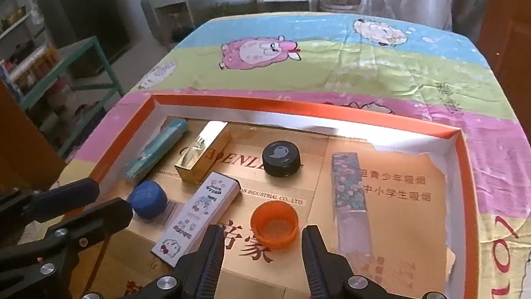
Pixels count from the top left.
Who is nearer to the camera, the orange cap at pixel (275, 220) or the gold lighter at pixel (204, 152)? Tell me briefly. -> The orange cap is closest.
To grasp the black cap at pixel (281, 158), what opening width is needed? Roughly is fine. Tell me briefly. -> Roughly 1in.
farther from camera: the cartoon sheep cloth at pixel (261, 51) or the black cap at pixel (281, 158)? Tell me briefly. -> It's the cartoon sheep cloth.
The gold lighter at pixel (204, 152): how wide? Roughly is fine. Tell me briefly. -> Just about 1in.
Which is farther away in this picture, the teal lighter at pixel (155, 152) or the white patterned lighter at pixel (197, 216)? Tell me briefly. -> The teal lighter is the more distant one.
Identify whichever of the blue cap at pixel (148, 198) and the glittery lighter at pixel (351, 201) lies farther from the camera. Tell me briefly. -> The blue cap lies farther out.
